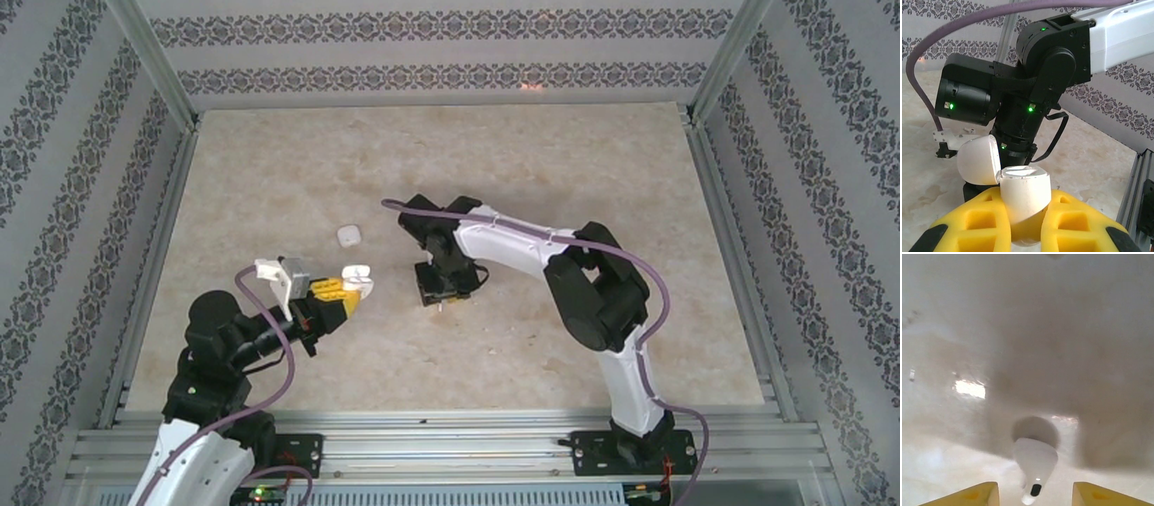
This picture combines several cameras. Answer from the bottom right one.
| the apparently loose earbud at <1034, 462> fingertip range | 13 mm |
